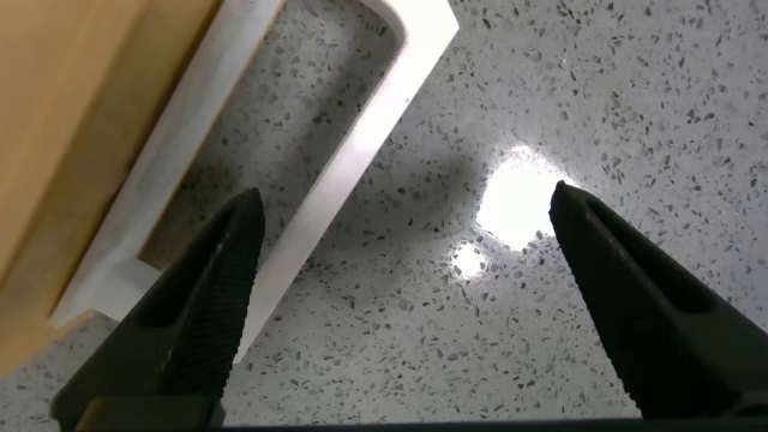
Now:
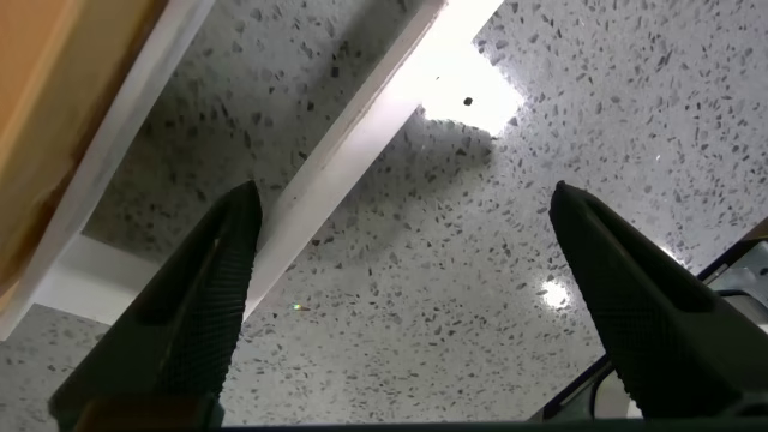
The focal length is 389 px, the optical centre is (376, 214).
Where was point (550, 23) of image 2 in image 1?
[698, 215]
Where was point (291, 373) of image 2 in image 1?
out of view
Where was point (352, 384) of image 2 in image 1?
out of view
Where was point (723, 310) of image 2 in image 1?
on the gripper
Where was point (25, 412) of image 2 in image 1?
out of view
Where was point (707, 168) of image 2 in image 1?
out of view
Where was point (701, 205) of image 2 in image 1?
out of view
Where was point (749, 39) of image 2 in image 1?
out of view
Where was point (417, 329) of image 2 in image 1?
out of view
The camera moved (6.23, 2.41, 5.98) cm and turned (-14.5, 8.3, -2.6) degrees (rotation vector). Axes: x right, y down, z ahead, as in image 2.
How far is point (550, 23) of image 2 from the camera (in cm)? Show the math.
Match in image 1: (698, 215)
Lens distortion: small
Corrected for the turn = (698, 215) rotated by (14.5, -8.3, 2.6) degrees = (621, 132)
Shift in y = 132 - 23 = 109 px
Pixels from centre = 132 - 214 = -82 px
Depth = (focal length × move down - pixels from centre × move ahead) / shift = (389 × 2.41 - (-82) × 5.98) / 109 = (937.49 - (-490.36)) / 109 = 1427.85 / 109 = 13.1 cm
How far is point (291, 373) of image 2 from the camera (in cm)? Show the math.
Match in image 1: out of view, so can't triangulate
Depth by eye ≈ 18.0 cm
